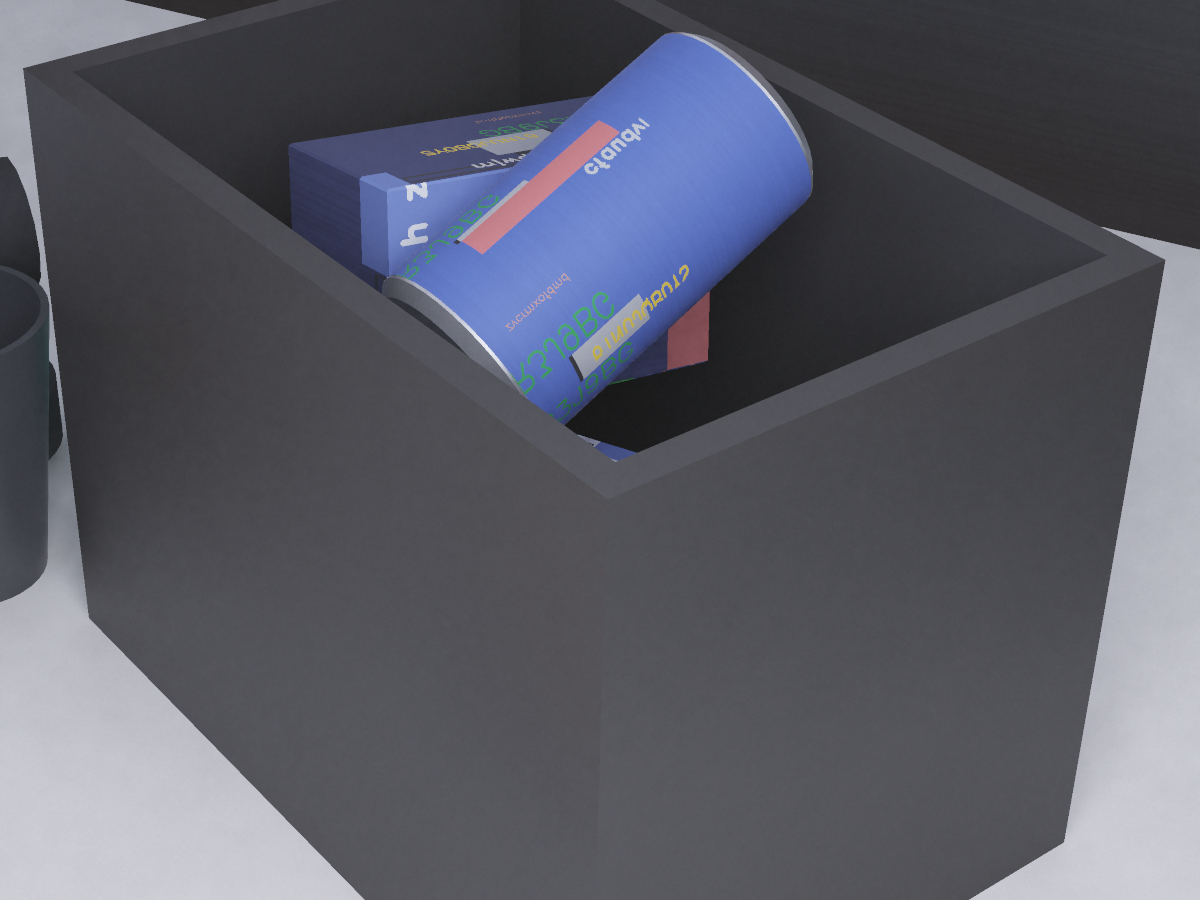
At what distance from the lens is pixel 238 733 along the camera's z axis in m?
0.801

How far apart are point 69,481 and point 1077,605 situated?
16.76 inches

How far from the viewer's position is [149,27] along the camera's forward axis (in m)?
1.329

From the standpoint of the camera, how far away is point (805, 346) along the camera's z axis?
796 millimetres

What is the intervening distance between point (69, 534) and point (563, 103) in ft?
0.901

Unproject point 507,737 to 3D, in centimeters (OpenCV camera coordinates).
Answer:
(-2.5, 7.8, 64.7)

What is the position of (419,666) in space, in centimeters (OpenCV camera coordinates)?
(-5.1, 6.1, 67.5)

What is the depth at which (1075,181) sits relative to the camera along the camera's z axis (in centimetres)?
123.7

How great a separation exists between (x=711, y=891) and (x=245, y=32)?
0.326 meters

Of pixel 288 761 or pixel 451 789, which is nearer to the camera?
pixel 451 789

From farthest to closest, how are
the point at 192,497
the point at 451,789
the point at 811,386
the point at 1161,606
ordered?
the point at 1161,606, the point at 192,497, the point at 451,789, the point at 811,386

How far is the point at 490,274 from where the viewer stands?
2.181ft

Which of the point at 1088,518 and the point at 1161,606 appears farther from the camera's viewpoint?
the point at 1161,606

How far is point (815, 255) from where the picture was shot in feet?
2.545

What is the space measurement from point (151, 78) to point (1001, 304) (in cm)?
29.8

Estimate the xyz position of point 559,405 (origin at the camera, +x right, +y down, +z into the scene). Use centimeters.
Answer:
(-1.1, -1.3, 67.6)

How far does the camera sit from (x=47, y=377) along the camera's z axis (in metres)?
0.862

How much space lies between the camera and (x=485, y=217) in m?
0.677

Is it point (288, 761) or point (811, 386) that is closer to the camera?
point (811, 386)

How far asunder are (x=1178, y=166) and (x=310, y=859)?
0.642m

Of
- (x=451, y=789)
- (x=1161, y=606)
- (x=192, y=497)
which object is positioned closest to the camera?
(x=451, y=789)

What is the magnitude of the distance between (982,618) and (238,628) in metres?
0.240

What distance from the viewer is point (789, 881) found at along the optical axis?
2.278ft
